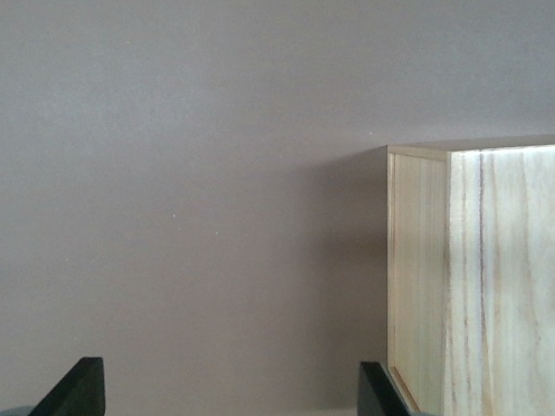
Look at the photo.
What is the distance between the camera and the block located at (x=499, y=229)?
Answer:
412 millimeters
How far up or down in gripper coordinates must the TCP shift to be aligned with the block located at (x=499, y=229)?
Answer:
up by 35 millimeters
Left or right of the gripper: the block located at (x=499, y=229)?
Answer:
right
